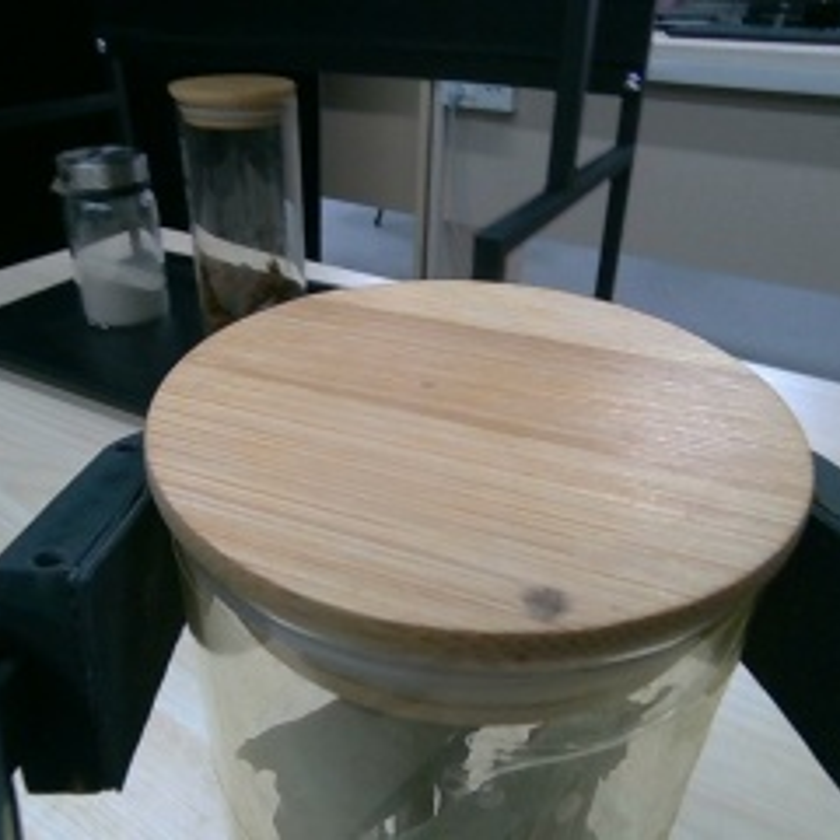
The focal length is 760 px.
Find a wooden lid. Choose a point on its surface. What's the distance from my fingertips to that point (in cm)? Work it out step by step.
Where the fingertips would meet: pixel (437, 465), depth ≈ 11.2 cm
Wooden lid: pixel (225, 103), depth ≈ 38.6 cm
Forward = object depth - fingertip depth = 38.6 - 11.2 = 27.4 cm
Right of the fingertips ≈ -8.6 cm
Down from the fingertips ≈ -16.8 cm
Straight-line distance = sqrt(forward^2 + right^2 + down^2) = sqrt(27.4^2 + (-8.6)^2 + (-16.8)^2) = 33.3 cm
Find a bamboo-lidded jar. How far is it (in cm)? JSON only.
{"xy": [484, 474], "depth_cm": 6.2}
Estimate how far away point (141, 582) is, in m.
0.08
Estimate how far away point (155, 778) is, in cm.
23.6
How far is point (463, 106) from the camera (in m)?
1.72
